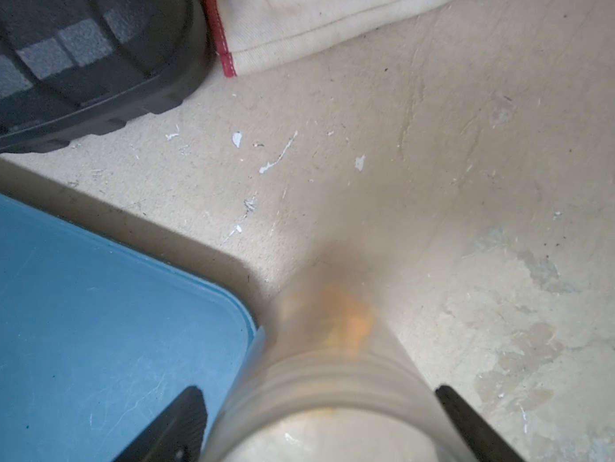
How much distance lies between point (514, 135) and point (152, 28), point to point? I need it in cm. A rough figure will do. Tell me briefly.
Estimated: 19 centimeters.
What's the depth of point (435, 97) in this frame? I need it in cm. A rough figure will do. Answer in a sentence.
Its depth is about 17 centimeters.
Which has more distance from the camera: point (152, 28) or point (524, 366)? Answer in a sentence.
Point (524, 366) is further.
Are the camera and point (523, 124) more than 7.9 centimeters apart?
Yes
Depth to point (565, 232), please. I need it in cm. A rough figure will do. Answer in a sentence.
I'd say 17 centimeters.
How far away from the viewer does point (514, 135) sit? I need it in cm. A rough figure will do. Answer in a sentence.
Point (514, 135) sits about 17 centimeters away.
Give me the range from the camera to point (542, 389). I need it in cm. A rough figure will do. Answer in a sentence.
I'd say 18 centimeters.
